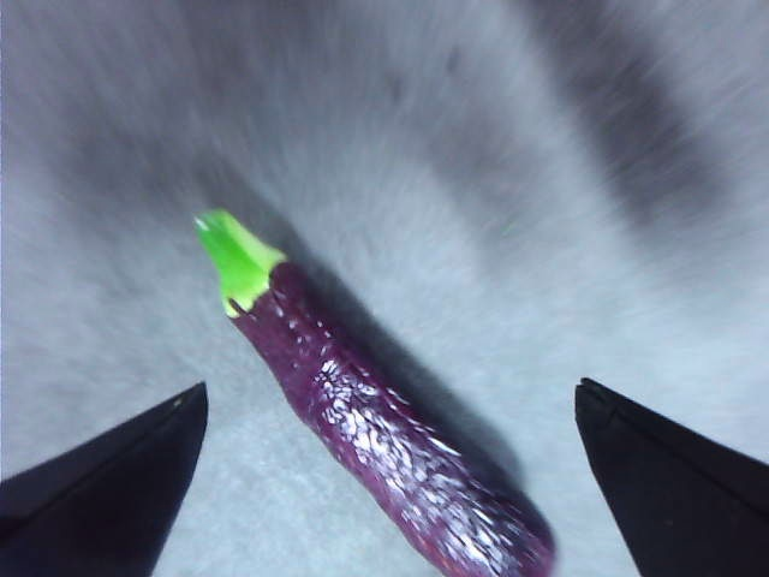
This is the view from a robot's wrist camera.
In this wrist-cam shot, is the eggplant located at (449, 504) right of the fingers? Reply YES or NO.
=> YES
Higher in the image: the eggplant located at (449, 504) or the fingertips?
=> In the image, the fingertips appear higher than the eggplant located at (449, 504).
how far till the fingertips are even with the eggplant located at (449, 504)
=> That'd be 1.5 inches.
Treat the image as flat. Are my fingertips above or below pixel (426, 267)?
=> The fingertips appear below pixel (426, 267) in the image.
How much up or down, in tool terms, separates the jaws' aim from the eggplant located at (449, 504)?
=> The eggplant located at (449, 504) is 2.6 inches down.
